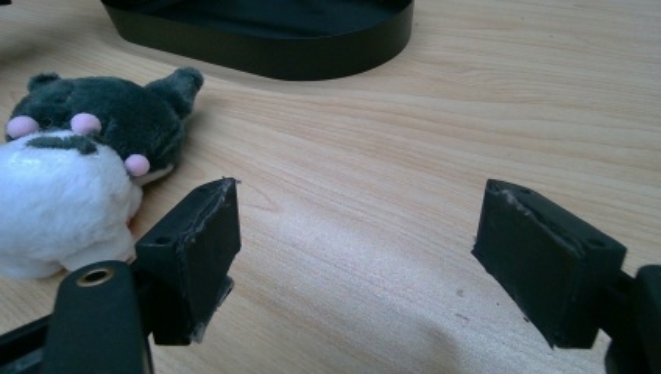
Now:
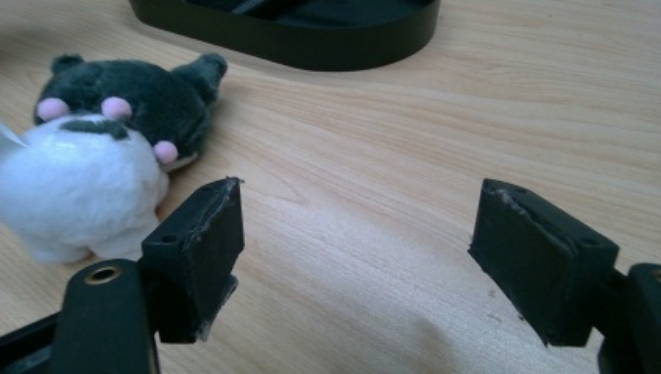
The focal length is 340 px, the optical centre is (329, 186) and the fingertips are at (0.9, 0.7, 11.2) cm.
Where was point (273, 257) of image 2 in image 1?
[245, 265]
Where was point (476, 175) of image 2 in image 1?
[447, 176]
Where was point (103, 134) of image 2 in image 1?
[70, 150]
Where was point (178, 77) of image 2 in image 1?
[151, 91]
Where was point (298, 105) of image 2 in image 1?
[274, 114]
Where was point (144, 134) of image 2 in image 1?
[114, 148]
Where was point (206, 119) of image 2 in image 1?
[180, 131]
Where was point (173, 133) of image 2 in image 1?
[145, 146]
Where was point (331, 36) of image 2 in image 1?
[305, 46]
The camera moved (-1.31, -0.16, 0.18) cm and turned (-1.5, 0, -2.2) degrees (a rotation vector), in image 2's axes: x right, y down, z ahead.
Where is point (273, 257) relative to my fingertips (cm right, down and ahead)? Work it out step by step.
In image 1: (245, 265)
Lens distortion: small
With the camera's turn undone = (245, 265) rotated by (1.5, 0, 2.2) degrees = (243, 252)
Disparity in x = 243 - 273 = -30 px
Pixels from centre = 243 - 329 = -86 px
Depth = (focal length * move right - pixels from centre * move ahead) / disparity = (340 * (-1.31) - (-86) * 0.18) / (-30) = (-445.4 - (-15.48)) / (-30) = -429.92 / (-30) = 14.3 cm
Right of the camera = (x - centre x) * depth / focal length = (273 - 329) * 14.3 / 340 = -2.4 cm
Down from the camera = (y - centre y) * depth / focal length = (257 - 186) * 14.3 / 340 = 3.0 cm
Offset = (right, down, depth) - fingertips = (-2.4, 3.0, 14.3) - (0.9, 0.7, 11.2) = (-3.3, 2.3, 3.1) cm
Is that point where the fingertips would close? no
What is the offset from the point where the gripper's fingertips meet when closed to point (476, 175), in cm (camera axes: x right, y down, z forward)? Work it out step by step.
In image 1: (447, 176)
Lens distortion: small
With the camera's turn undone = (447, 176) rotated by (1.5, 0, 2.2) degrees = (448, 172)
Disparity in x = 448 - 476 = -28 px
Pixels from centre = 448 - 329 = 119 px
Depth = (focal length * move right - pixels from centre * move ahead) / disparity = (340 * (-1.31) - 119 * 0.18) / (-28) = (-445.4 - 21.42) / (-28) = -466.82 / (-28) = 16.7 cm
Right of the camera = (x - centre x) * depth / focal length = (476 - 329) * 16.7 / 340 = 7.2 cm
Down from the camera = (y - centre y) * depth / focal length = (175 - 186) * 16.7 / 340 = -0.5 cm
Offset = (right, down, depth) - fingertips = (7.2, -0.5, 16.7) - (0.9, 0.7, 11.2) = (6.3, -1.2, 5.5) cm
Is that point where the fingertips would close? no
